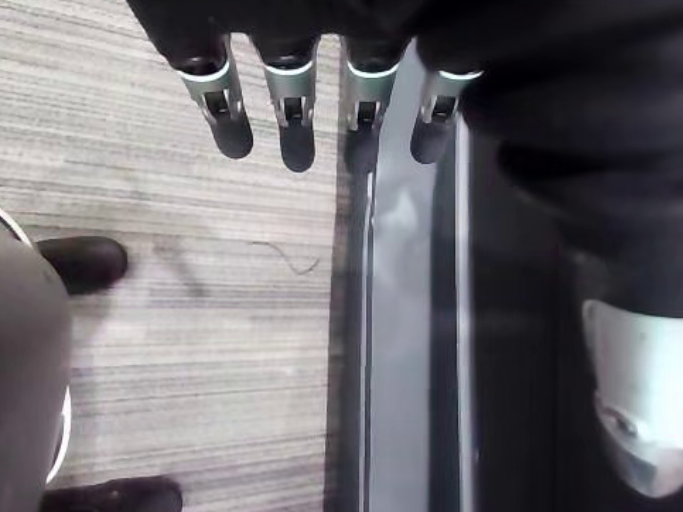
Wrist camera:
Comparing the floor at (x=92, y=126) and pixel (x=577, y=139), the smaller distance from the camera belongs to pixel (x=577, y=139).
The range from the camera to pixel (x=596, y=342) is 9.9 cm.
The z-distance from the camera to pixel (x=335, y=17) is 7.8 cm.
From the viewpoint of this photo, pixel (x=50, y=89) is 52.9 cm away.
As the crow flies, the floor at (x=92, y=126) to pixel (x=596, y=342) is 60.4 cm.
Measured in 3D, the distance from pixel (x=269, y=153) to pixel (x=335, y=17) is 57.0 cm.
